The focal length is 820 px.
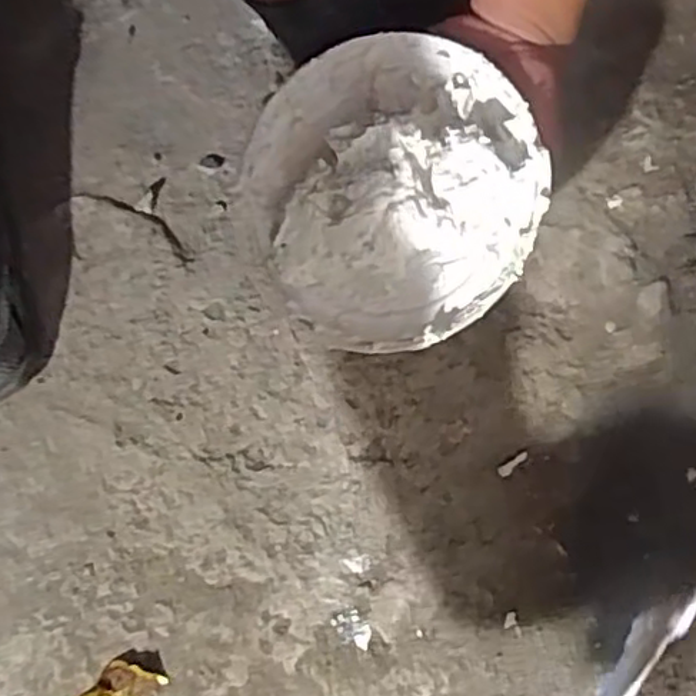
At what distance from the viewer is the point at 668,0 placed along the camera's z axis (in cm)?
56.0

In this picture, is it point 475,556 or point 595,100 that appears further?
point 595,100

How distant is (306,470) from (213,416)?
2.59 inches

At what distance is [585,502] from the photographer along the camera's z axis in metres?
0.47

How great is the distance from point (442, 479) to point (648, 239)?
0.665 feet

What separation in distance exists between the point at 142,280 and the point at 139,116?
0.390ft

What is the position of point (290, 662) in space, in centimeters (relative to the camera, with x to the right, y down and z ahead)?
(-3.1, 18.1, 46.4)

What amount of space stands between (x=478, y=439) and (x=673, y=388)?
0.412 ft

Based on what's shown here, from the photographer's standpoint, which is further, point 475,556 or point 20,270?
point 20,270

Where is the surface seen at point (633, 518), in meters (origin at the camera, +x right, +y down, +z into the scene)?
(0.169, 0.101, 0.457)

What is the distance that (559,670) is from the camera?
43.8 centimetres

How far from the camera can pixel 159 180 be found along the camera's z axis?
56.8 cm

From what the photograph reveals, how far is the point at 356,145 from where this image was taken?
441 mm

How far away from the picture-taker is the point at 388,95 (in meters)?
0.48

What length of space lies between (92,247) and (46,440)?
0.414 feet

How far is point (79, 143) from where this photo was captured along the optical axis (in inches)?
23.06

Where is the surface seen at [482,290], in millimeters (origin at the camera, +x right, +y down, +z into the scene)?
(74, -29, 437)

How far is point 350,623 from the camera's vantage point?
46.7 cm

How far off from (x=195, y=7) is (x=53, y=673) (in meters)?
0.44

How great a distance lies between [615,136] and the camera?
0.54m
